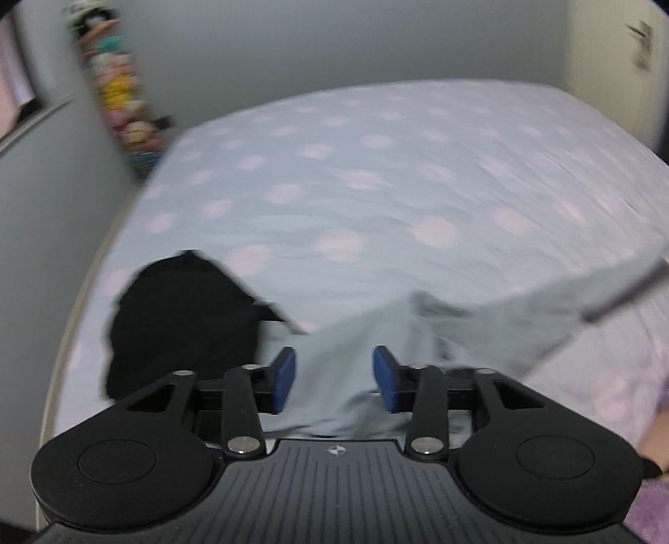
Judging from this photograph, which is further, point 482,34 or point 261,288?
point 482,34

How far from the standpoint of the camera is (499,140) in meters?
0.662

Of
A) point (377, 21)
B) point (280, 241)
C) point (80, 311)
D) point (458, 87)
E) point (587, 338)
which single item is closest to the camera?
point (587, 338)

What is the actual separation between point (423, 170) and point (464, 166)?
95mm

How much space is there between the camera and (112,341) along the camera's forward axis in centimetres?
35.8

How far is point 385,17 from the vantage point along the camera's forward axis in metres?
1.320

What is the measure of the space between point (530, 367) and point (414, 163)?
466 mm

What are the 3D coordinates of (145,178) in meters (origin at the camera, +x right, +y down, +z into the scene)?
(-1.250, -0.654, 1.711)

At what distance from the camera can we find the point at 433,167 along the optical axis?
600 mm

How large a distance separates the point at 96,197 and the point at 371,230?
1.657 m

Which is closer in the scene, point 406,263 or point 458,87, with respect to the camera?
point 406,263

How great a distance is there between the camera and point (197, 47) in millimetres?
1320

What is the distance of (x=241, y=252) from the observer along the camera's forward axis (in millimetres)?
508

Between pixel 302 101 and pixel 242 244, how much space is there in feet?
2.466

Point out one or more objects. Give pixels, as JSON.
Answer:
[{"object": "grey garment", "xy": [493, 322]}]

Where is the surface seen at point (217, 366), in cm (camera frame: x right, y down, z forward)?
(-13.3, 10.0, 32.6)

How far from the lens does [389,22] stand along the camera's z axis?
1.340 metres

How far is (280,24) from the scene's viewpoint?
131.1 centimetres
